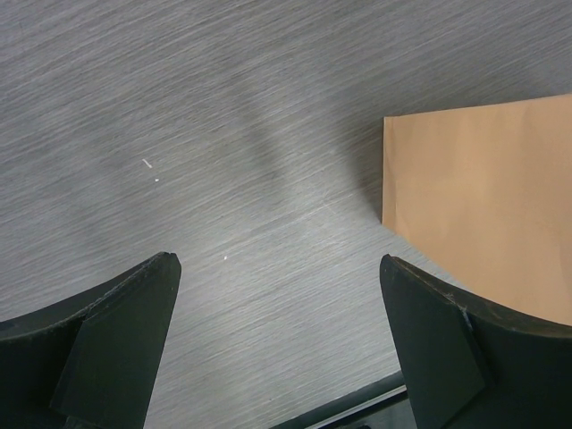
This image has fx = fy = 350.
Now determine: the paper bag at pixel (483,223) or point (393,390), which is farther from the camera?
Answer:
point (393,390)
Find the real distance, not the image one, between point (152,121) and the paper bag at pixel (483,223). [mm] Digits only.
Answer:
283
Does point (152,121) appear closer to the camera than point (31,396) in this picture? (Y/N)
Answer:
N
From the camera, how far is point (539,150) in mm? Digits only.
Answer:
158
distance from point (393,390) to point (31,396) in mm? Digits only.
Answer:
448
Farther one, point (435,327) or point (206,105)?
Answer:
point (206,105)
